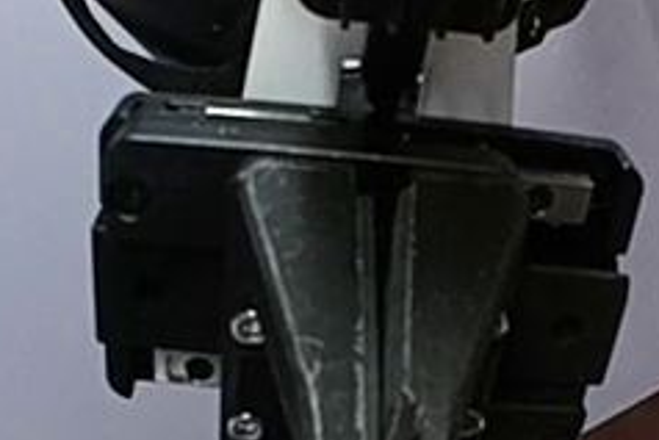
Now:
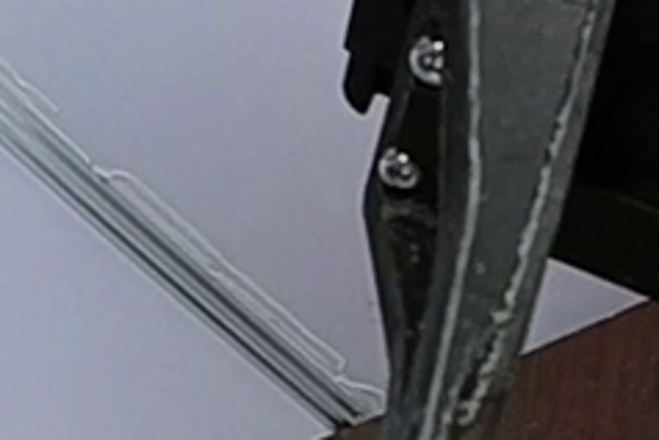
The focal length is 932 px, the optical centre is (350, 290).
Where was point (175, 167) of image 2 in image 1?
out of view
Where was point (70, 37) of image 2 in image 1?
out of view
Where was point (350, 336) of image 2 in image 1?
out of view
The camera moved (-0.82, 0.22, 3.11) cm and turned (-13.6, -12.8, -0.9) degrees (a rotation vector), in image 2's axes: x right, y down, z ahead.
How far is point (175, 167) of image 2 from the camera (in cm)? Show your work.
In image 1: out of view, so can't triangulate
Depth ≈ 85.9 cm
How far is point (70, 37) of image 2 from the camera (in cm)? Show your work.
In image 1: out of view, so can't triangulate
Depth ≈ 78.6 cm
